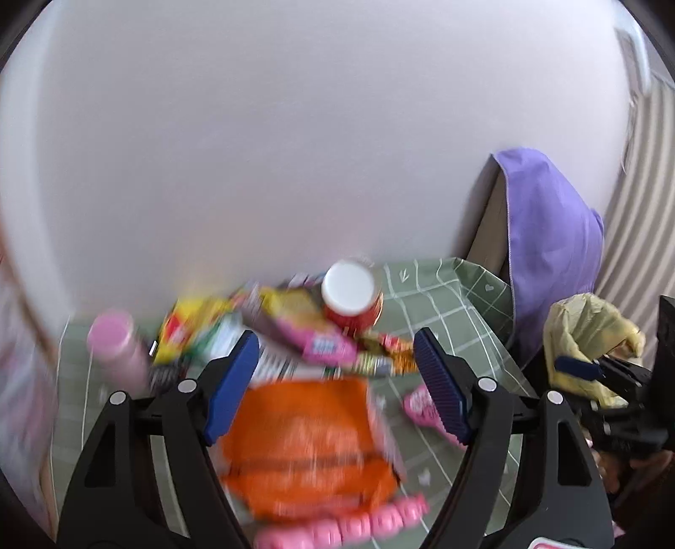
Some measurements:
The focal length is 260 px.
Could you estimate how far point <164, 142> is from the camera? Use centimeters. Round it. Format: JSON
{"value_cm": 17}
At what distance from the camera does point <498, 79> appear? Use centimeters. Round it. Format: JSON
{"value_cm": 24}
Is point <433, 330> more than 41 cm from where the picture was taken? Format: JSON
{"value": false}
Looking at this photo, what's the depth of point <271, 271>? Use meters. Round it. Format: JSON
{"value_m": 0.30}
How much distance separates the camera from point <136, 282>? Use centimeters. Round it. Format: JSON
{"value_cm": 23}
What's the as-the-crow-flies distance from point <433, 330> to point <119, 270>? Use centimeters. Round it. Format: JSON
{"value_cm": 38}
